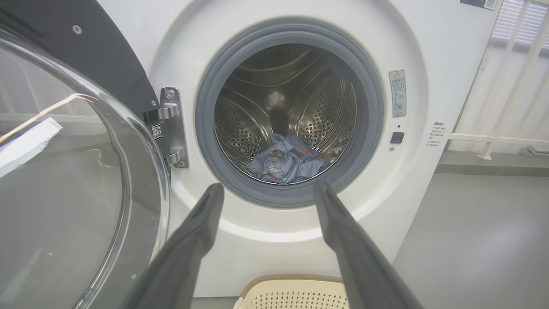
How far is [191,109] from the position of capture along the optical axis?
34.0 cm

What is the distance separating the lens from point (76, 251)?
0.649 feet

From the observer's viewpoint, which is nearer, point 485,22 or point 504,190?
point 485,22

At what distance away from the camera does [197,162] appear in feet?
1.25

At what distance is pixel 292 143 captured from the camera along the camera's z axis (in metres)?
0.50

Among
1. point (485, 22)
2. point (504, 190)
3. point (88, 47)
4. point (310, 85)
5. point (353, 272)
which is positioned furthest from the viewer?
point (504, 190)

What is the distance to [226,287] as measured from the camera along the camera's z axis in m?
0.52

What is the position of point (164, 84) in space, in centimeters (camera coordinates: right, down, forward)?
(-16.9, -12.4, 31.8)

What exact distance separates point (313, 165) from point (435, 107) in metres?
0.26

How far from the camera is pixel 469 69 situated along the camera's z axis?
1.069 ft

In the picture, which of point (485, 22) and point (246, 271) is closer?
point (485, 22)

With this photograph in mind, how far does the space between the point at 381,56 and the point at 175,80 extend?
325 millimetres

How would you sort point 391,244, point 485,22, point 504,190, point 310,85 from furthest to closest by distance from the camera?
1. point 504,190
2. point 310,85
3. point 391,244
4. point 485,22

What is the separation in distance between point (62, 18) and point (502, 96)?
6.415 ft

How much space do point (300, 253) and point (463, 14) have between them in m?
0.52

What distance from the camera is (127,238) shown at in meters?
0.24

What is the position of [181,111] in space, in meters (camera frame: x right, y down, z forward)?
(-0.151, -0.086, 0.337)

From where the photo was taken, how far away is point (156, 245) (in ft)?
0.72

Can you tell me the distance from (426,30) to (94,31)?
0.42 m

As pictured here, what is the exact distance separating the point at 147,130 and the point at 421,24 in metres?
0.39

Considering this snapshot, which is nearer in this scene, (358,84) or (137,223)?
(137,223)

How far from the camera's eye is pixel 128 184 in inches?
9.33

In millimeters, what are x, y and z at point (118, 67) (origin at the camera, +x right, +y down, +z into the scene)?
(-170, -106, 221)
